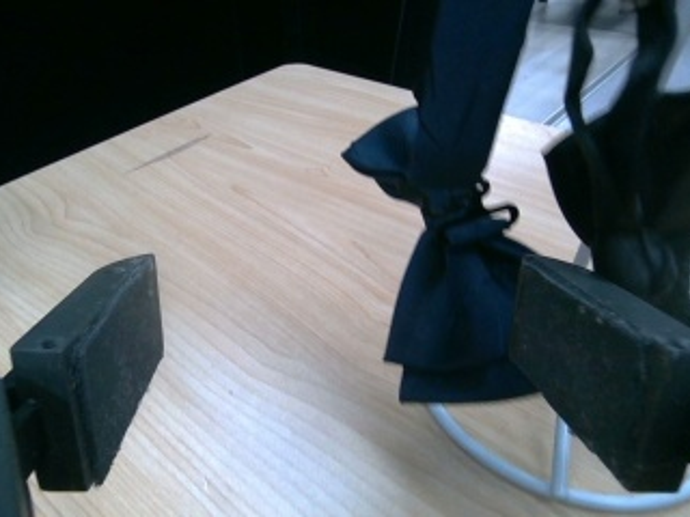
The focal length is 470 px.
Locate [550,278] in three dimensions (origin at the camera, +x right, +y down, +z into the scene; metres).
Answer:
(0.037, 0.004, 0.090)

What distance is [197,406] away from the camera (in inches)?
8.59

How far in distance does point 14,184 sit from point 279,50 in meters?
1.18

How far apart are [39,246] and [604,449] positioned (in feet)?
1.13

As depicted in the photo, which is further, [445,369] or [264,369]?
[264,369]

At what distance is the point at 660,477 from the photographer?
0.07 meters

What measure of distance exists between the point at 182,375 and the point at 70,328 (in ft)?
0.58

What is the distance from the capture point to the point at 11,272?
0.29m

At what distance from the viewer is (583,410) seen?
0.08 metres

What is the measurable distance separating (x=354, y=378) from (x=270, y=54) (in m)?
1.36

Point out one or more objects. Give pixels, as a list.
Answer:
- navy bow tie (456,313)

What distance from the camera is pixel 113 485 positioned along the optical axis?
18.8 cm

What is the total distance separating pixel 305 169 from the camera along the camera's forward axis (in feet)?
1.26

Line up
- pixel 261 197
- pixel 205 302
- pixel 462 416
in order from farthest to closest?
pixel 261 197, pixel 205 302, pixel 462 416

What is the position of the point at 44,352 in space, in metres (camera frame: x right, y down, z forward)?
(-0.040, 0.013, 0.059)

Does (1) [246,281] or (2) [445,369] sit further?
(1) [246,281]

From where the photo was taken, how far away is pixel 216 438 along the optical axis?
20.6cm

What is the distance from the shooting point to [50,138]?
3.205 ft
